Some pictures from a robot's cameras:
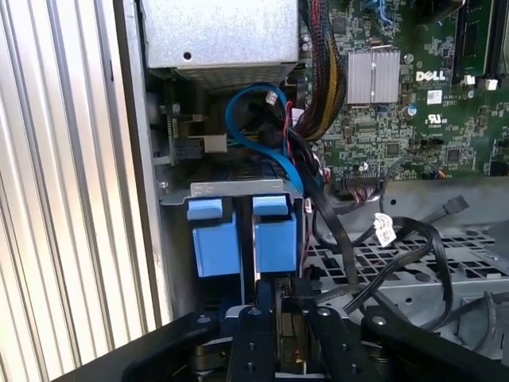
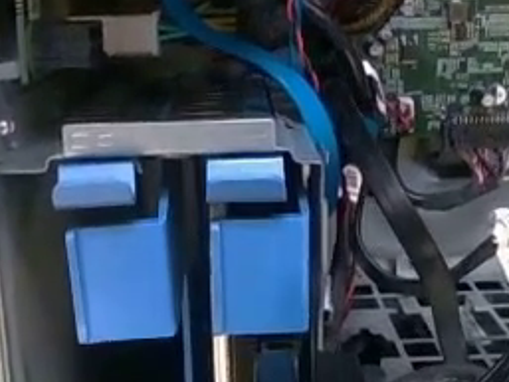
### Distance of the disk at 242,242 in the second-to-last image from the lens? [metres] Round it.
roughly 0.17 m

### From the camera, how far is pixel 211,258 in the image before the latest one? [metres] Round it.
roughly 0.16 m

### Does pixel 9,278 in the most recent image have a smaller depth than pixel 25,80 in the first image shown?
yes

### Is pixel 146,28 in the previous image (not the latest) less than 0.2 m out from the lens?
yes

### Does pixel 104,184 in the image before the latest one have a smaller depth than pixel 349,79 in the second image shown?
no

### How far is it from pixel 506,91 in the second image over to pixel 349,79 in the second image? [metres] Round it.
roughly 0.10 m

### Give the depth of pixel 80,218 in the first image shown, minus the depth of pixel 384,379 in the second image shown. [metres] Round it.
0.07 m

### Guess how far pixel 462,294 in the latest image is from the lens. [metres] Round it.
roughly 0.30 m

